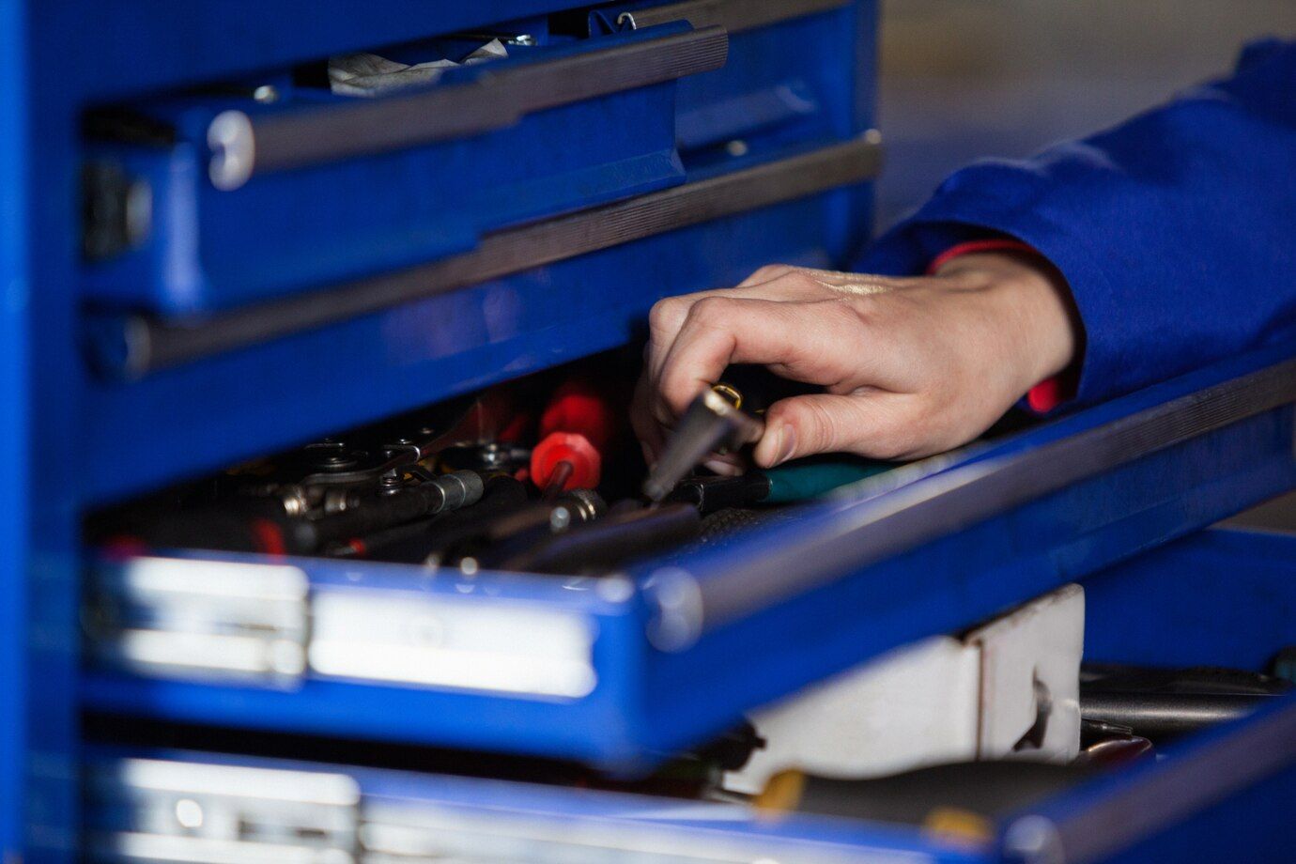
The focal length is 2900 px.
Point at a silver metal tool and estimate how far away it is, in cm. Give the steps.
Location: (702, 438)
Endpoints: (644, 491), (742, 400)
Span in the image = √((742 − 644)² + (491 − 400)²) = 134 px
Physical span ≈ 6.8 cm
Distance from the camera = focal length × physical span ÷ span in the image = 2900 × 6.8 ÷ 134 = 147.2 cm
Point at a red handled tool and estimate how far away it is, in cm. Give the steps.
Location: (573, 438)
Endpoints: (553, 494), (590, 383)
Span in the image = √((590 − 553)² + (494 − 383)²) = 117 px
Physical span ≈ 6.9 cm
Distance from the camera = focal length × physical span ÷ span in the image = 2900 × 6.9 ÷ 117 = 171.0 cm
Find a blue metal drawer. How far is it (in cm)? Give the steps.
Location: (445, 316)
Endpoints: (88, 433), (866, 187)
Span in the image = √((866 − 88)² + (433 − 187)²) = 816 px
Physical span ≈ 42.1 cm
Distance from the camera = focal length × physical span ÷ span in the image = 2900 × 42.1 ÷ 816 = 149.6 cm
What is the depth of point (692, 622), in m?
1.250
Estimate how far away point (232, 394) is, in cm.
135.9
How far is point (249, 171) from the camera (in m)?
1.292
